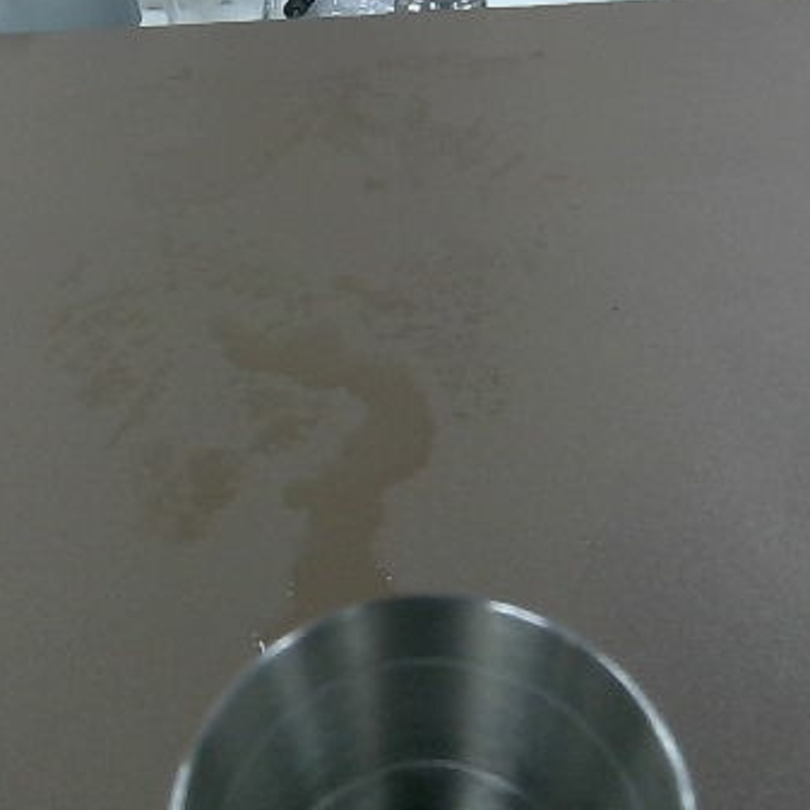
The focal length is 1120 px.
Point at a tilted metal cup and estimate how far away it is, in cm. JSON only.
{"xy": [438, 729], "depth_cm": 19.8}
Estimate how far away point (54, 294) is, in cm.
35.3
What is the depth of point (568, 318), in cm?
34.6
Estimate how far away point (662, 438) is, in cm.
30.5
